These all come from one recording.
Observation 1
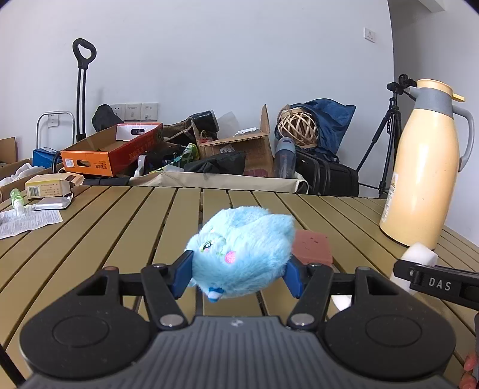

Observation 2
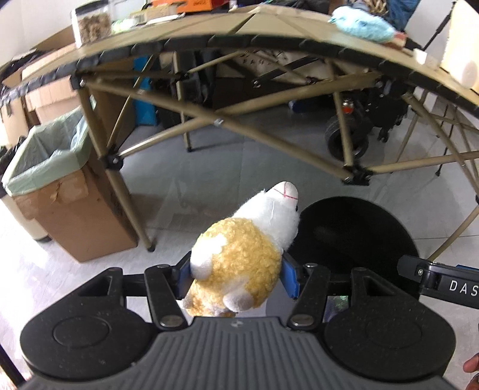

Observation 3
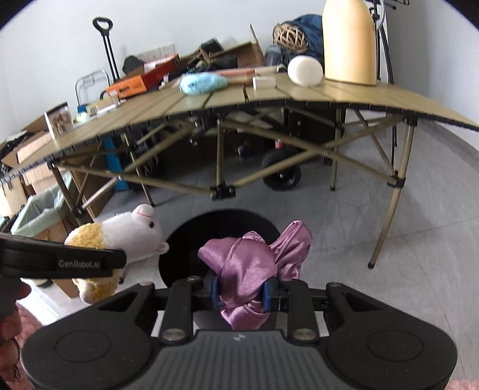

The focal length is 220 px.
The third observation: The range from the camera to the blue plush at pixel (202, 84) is 13.9 inches.
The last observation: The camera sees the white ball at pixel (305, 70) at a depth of 13.0 inches.
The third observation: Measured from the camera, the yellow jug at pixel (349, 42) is 13.8 inches away.
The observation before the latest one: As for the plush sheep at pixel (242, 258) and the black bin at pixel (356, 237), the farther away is the black bin.
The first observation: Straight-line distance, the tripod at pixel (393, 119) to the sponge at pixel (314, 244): 39.8 inches.
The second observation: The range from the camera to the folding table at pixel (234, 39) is 4.7 inches.
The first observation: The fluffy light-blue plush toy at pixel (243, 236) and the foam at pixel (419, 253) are 8.2 inches apart.
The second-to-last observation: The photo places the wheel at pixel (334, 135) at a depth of 28.7 inches.
